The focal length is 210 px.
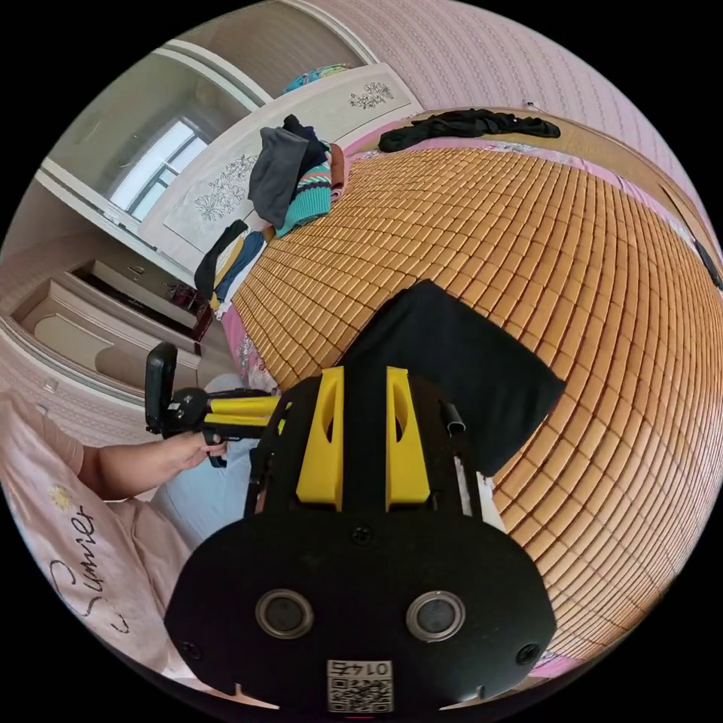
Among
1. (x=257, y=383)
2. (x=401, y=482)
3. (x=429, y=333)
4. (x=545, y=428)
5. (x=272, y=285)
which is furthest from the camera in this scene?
(x=272, y=285)

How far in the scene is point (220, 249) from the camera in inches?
23.36

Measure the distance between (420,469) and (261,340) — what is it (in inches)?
18.13

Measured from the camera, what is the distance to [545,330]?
18.8cm

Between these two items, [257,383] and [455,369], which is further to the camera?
[257,383]

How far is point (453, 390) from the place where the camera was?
0.211 meters

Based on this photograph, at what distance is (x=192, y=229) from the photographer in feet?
2.143

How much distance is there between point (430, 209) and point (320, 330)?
0.324 metres

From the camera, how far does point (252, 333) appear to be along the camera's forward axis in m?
0.474

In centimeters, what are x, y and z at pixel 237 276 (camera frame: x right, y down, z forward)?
(-45.9, -33.0, 65.9)

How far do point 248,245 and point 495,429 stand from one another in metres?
0.865

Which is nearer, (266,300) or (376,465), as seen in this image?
(376,465)

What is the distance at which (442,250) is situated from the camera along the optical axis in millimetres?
296

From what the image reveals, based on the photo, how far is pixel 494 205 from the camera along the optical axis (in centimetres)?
27.2

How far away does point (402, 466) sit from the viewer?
6.5cm

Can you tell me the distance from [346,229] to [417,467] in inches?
20.86

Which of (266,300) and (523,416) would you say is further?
(266,300)

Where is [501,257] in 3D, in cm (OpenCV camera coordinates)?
(20.2, -15.8, 24.2)

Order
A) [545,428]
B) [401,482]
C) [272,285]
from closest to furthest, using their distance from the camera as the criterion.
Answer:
[401,482] → [545,428] → [272,285]

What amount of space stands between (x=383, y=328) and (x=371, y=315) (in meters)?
0.049

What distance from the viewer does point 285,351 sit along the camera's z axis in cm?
37.7

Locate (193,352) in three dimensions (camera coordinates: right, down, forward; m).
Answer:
(-1.995, -0.164, 2.025)

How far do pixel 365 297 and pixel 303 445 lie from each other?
0.969 ft
